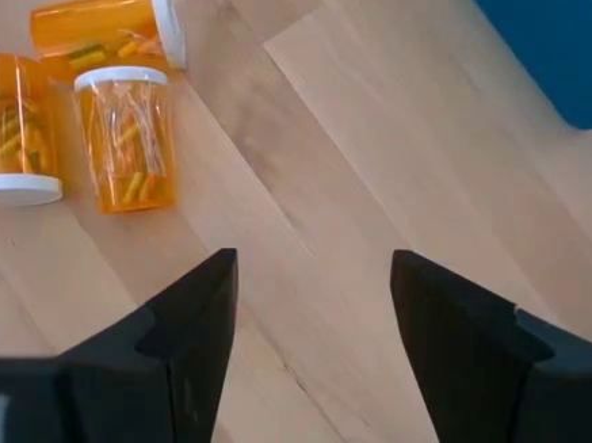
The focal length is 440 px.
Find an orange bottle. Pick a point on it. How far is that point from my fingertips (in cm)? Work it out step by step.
Where the fingertips would meet: at (316, 275), depth ≈ 10.9 cm
Orange bottle: at (110, 29), depth ≈ 21.0 cm
Forward = object depth - fingertip depth = 21.0 - 10.9 = 10.1 cm
Right of the fingertips ≈ -8.9 cm
Down from the fingertips ≈ -10.1 cm
Total distance = √(forward² + right² + down²) = √(10.1² + (-8.9)² + (-10.1)²) = 16.8 cm
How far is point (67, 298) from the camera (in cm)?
22.8
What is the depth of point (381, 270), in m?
0.25
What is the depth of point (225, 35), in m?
0.25
